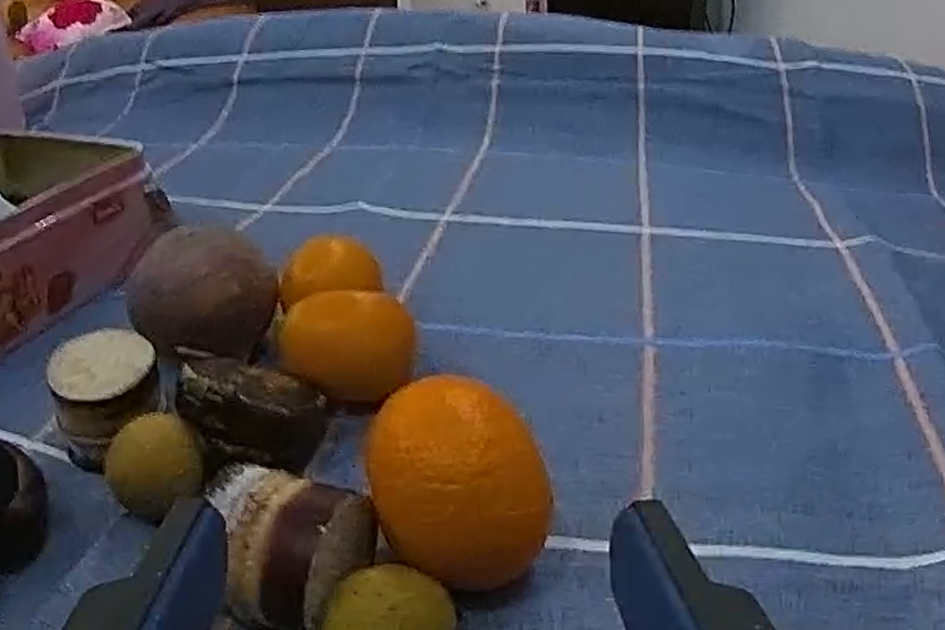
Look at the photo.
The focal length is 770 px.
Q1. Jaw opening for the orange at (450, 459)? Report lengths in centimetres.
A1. The span of the orange at (450, 459) from edge to edge is 3.5 cm.

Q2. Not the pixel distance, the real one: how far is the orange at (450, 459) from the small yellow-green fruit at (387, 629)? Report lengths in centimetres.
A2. Straight-line distance, the orange at (450, 459) to the small yellow-green fruit at (387, 629): 3.6 cm.

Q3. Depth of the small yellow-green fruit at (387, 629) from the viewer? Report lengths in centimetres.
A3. The range from the camera to the small yellow-green fruit at (387, 629) is 13.7 cm.

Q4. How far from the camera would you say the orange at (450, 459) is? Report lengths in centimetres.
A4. The range from the camera to the orange at (450, 459) is 15.1 cm.

